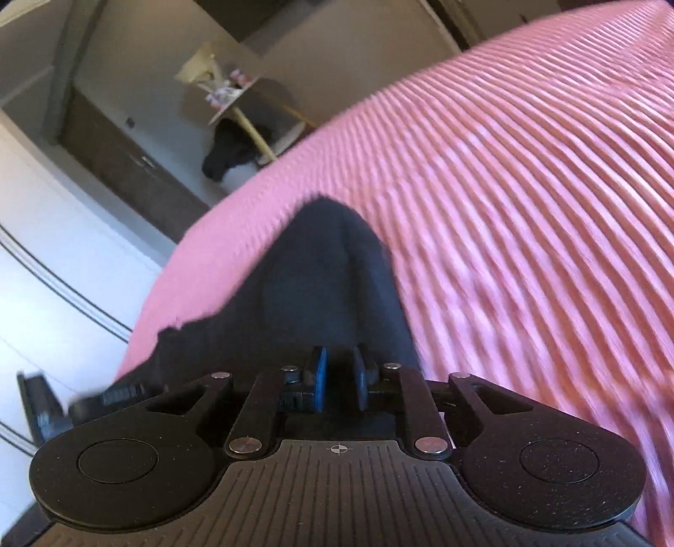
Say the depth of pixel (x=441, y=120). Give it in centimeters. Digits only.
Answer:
32.5
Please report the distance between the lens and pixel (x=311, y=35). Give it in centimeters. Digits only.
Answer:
145.2
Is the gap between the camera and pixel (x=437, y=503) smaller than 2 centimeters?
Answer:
no
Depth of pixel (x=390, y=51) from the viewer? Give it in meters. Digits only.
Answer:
1.479
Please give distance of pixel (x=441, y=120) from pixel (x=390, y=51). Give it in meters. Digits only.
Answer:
1.669
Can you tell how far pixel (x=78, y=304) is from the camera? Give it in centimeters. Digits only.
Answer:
120.9
